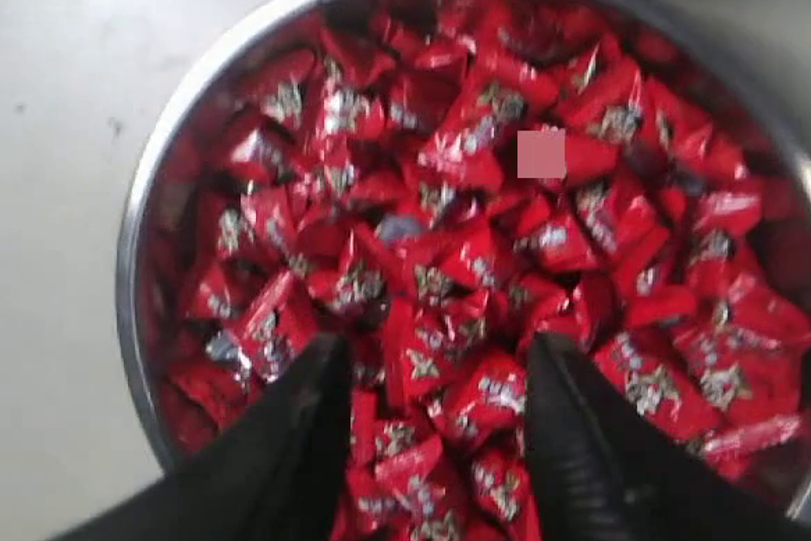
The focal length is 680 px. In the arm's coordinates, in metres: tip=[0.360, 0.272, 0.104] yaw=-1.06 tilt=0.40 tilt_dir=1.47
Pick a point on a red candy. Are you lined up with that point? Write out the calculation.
Red candy: pixel (363, 207)
Where the gripper would land: (543, 262)
Error right in the picture ≈ -0.063 m
Error up in the picture ≈ 0.013 m
Picture right, in the arm's axes = (cos(yaw), sin(yaw)) = (cos(-1.06), sin(-1.06)) = (0.489, -0.872)
Picture up, in the arm's axes = (-sin(yaw), cos(yaw)) = (0.872, 0.489)
Move = error right · picture right + error up · picture up = -0.063 · (0.489, -0.872) + 0.013 · (0.872, 0.489) = (-0.019, 0.061) m
Goal = tip + move = (0.360, 0.272) + (-0.019, 0.061) = (0.341, 0.333) m
Length of the move = √((-0.019)² + 0.061²) = 0.064 m
Lined up (within 0.02 m)? 0.064 ≥ 0.02, so no
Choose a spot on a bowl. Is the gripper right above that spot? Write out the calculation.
Bowl: pixel (804, 249)
Where the gripper would land: (543, 262)
Error right in the picture ≈ 0.072 m
Error up in the picture ≈ 0.011 m
Picture right, in the arm's axes = (cos(yaw), sin(yaw)) = (cos(-1.06), sin(-1.06)) = (0.489, -0.872)
Picture up, in the arm's axes = (-sin(yaw), cos(yaw)) = (0.872, 0.489)
Move = error right · picture right + error up · picture up = 0.072 · (0.489, -0.872) + 0.011 · (0.872, 0.489) = (0.045, -0.057) m
Goal = tip + move = (0.360, 0.272) + (0.045, -0.057) = (0.405, 0.215) m
Length of the move = √(0.045² + (-0.057)²) = 0.073 m
Lined up (within 0.02 m)? 0.073 ≥ 0.02, so no
